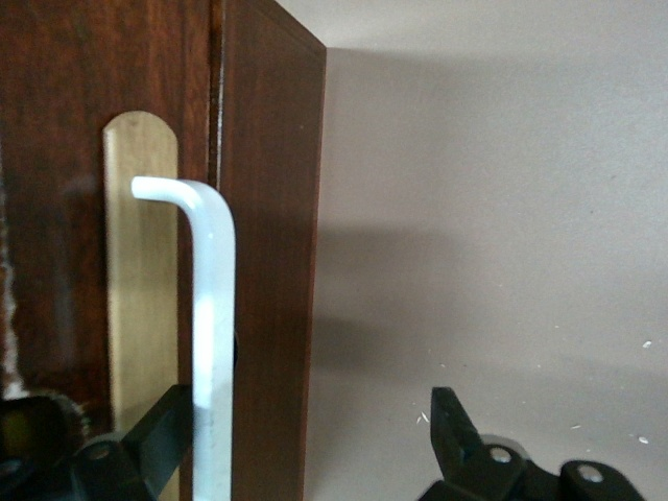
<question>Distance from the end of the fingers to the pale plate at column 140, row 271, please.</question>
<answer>8 centimeters from the fingertips.</answer>
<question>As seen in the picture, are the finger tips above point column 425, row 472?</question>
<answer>Yes.</answer>
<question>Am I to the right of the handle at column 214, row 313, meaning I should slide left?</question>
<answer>Yes.</answer>
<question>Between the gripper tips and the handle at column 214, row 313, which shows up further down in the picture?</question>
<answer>In the picture, the gripper tips appear further down.</answer>
